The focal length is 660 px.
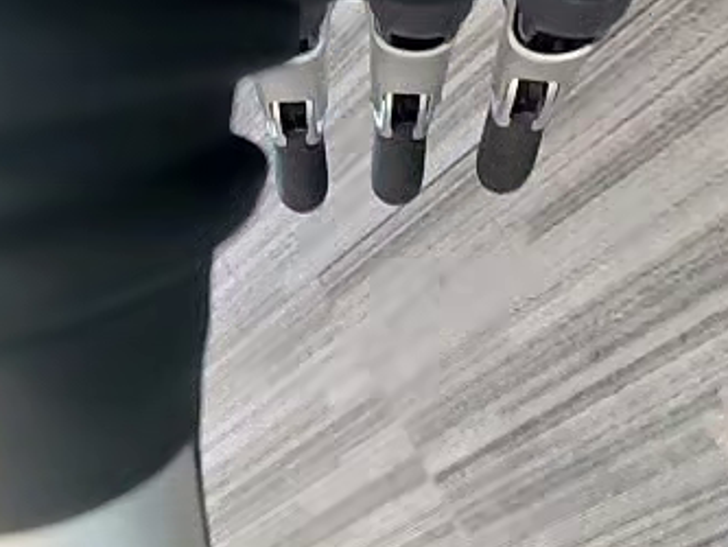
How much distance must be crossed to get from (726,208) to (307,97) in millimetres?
493

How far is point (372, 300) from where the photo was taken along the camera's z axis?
706 millimetres

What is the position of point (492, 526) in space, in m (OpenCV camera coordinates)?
(0.125, 0.246, 0.657)

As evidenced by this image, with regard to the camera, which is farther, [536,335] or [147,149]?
[536,335]

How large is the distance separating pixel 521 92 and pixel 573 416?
0.52 metres

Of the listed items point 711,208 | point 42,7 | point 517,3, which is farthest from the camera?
point 711,208

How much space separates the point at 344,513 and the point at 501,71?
67.1 centimetres

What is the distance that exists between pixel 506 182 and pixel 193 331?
0.437 ft

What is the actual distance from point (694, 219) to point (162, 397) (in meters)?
0.56

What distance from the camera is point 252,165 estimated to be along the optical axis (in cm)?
6.4

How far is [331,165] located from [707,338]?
15.65 inches

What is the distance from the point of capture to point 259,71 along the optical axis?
0.06 meters

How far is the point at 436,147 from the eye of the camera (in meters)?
0.66

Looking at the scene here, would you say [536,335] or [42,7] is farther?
[536,335]

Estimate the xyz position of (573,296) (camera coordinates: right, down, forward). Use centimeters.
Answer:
(18.8, 2.1, 60.0)

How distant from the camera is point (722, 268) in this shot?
543 mm

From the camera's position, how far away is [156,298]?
60mm

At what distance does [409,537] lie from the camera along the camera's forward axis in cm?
70.1

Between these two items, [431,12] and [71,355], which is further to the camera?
[431,12]

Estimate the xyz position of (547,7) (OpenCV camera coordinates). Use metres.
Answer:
(0.032, -0.046, 0.115)

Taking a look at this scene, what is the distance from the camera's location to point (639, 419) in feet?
1.92

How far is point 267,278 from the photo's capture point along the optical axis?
771 mm

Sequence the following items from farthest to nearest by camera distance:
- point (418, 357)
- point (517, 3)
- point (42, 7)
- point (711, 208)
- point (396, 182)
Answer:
point (418, 357) → point (711, 208) → point (396, 182) → point (517, 3) → point (42, 7)
